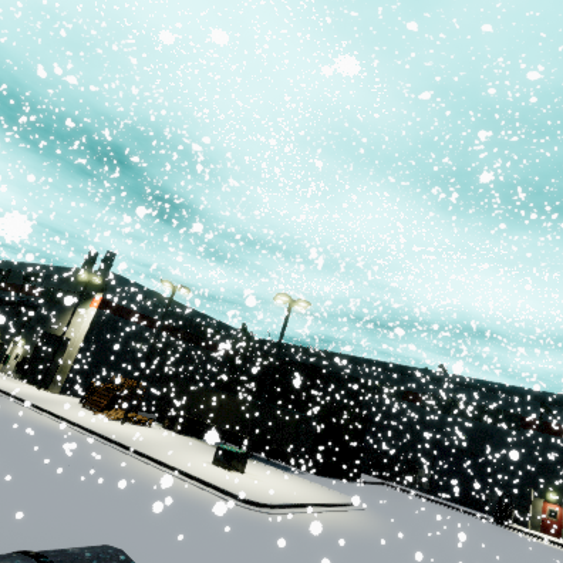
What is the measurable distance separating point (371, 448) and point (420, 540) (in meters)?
24.7

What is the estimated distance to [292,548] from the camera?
15.7 meters

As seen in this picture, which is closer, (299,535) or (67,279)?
(299,535)

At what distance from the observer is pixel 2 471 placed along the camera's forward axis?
15.8m

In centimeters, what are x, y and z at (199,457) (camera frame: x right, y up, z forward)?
(-448, -995, 2757)

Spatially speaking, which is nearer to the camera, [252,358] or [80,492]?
[80,492]

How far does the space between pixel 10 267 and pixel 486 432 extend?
5285cm

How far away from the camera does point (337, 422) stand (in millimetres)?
37653

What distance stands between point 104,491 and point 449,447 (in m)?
34.8

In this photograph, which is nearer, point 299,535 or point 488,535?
point 299,535

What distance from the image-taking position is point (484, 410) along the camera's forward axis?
136 ft

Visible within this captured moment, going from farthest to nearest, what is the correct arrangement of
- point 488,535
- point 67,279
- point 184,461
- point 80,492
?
point 67,279
point 488,535
point 184,461
point 80,492

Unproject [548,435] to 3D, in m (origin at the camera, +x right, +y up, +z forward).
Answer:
(22.78, -13.02, 37.94)

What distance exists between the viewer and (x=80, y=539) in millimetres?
11898

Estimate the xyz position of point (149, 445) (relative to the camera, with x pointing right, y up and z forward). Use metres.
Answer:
(-7.06, -8.96, 26.79)

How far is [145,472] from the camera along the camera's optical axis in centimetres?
2107

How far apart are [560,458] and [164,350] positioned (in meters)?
37.5

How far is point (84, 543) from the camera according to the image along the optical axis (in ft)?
38.4

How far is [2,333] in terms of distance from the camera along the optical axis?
163ft

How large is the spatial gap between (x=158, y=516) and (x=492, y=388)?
3520 centimetres

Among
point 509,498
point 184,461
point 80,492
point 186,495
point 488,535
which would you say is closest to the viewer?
point 80,492

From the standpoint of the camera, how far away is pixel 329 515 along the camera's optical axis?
22.5m

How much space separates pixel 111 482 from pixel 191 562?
270 inches
